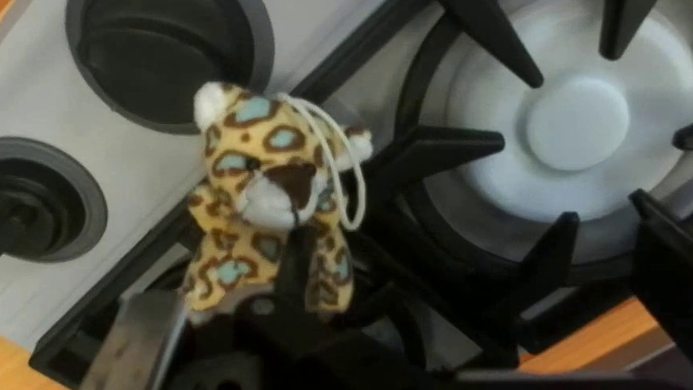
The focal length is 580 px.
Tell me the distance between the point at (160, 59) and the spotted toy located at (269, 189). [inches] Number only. 2.0
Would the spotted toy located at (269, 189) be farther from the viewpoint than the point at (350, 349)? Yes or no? yes
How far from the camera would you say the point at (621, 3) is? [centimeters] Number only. 14.5
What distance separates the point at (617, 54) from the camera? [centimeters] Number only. 15.0
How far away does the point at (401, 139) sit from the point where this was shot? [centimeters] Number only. 17.0
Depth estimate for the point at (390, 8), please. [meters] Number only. 0.160
